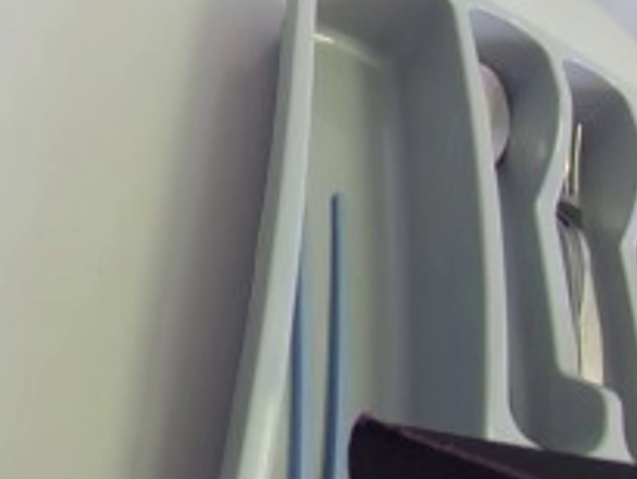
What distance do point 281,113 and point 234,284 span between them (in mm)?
66

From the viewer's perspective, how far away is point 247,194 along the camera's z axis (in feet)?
0.94

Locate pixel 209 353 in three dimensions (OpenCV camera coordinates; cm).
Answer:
(-3.7, 4.0, 24.3)

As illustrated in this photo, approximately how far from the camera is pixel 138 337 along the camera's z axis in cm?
23.4

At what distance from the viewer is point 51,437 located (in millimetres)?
201

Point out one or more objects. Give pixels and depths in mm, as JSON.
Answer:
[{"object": "tray", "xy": [383, 101], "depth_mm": 359}]

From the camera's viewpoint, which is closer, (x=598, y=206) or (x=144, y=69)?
(x=144, y=69)

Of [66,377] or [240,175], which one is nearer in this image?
[66,377]

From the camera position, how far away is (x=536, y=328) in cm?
30.8

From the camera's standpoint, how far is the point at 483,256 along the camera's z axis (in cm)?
25.8

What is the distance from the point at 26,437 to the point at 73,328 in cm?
4.2

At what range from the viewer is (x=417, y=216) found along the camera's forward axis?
0.31 m

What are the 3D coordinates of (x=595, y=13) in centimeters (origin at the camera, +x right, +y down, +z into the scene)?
(26.3, -20.2, 59.6)

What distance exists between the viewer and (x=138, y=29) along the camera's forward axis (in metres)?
0.31

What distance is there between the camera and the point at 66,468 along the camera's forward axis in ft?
0.65

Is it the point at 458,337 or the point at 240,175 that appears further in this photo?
the point at 240,175

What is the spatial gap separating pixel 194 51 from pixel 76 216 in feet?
0.37

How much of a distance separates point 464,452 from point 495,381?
6.05 inches
